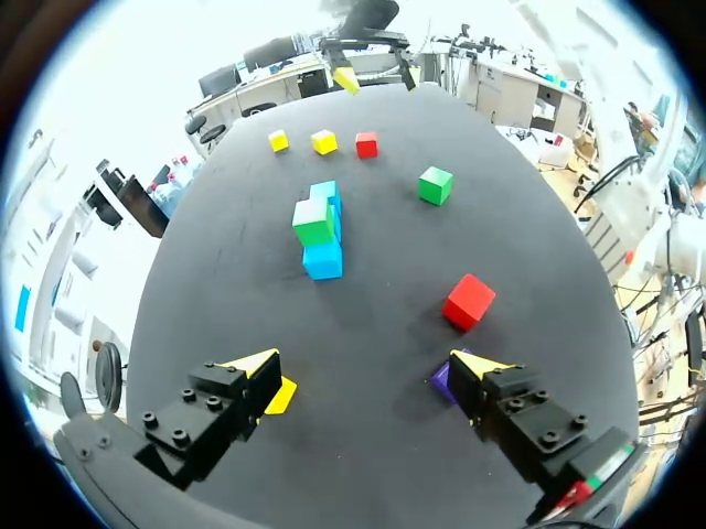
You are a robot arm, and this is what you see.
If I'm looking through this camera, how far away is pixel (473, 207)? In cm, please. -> 25.1 cm.
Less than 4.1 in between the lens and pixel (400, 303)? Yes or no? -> No.
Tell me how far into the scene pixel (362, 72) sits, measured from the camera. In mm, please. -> 1918 mm.
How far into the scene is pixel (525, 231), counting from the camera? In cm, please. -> 22.4 cm.
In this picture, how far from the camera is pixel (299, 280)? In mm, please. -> 227 mm.
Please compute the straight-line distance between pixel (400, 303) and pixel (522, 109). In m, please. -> 2.158 m.
